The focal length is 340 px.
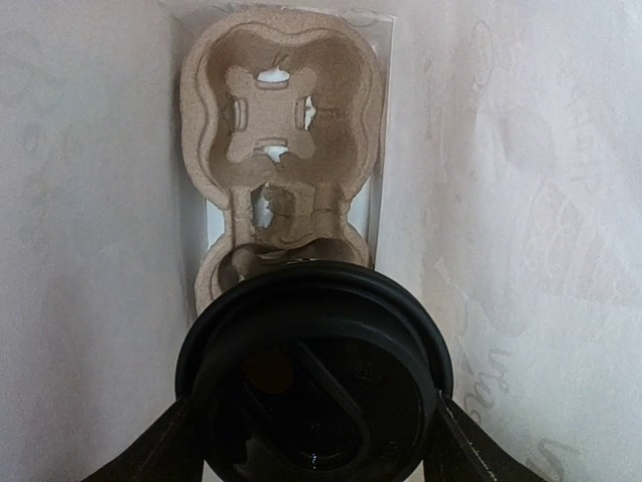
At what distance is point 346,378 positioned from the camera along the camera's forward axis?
3.42 inches

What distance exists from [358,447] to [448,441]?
0.089ft

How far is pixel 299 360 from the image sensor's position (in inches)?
3.40

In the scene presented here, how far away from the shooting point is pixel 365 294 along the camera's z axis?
3.71 inches

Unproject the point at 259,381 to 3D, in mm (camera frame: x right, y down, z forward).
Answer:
(-14, 38, 89)

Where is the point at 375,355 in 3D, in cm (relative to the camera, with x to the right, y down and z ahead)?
(1.6, 2.9, 8.4)

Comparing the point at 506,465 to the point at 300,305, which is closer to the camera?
the point at 506,465

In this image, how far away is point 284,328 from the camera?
0.082m

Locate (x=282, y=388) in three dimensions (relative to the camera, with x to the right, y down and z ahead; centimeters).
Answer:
(-0.8, 4.0, 8.9)

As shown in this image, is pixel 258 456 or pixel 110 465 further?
pixel 258 456

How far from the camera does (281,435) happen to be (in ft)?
0.289

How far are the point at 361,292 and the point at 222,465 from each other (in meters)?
0.065

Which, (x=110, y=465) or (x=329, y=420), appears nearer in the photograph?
(x=110, y=465)

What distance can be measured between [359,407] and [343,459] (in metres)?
0.019

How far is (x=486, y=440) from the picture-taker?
0.063m

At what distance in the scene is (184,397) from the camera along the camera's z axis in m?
0.088

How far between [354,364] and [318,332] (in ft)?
0.046

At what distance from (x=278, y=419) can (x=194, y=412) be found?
0.024 meters

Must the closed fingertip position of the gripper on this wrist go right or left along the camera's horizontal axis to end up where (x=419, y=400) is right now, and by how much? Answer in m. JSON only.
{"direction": "right", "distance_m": 0.029}

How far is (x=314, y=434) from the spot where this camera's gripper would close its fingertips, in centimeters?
0.6

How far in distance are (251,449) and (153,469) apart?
0.035 metres

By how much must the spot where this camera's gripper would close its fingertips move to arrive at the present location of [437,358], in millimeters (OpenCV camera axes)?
(38, -17, 2)

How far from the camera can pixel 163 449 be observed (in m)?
0.064

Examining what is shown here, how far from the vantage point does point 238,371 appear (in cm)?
8.7
